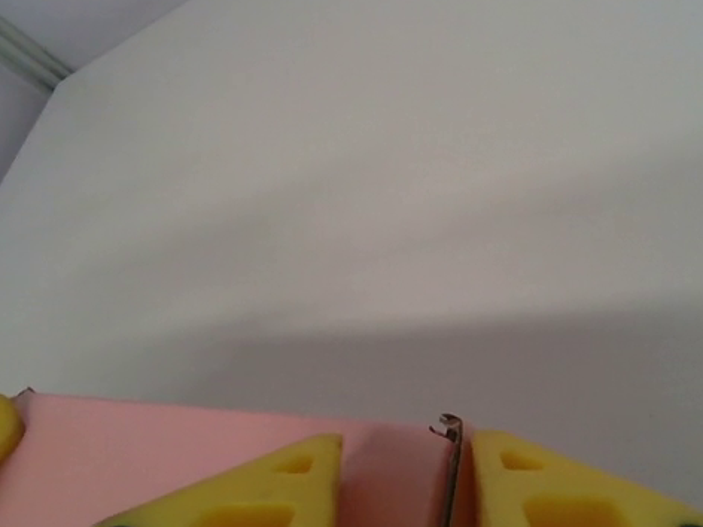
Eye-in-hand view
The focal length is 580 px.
depth to pixel [544, 435]: 17.8 centimetres
the box at [177, 454] camera depth: 12.7 centimetres
pixel [402, 506] camera distance: 8.8 centimetres
camera range to pixel [67, 2]: 70.3 centimetres
dist pixel [48, 262] to the box at [177, 454]: 41.3 centimetres
pixel [471, 399] camera distance: 19.9 centimetres
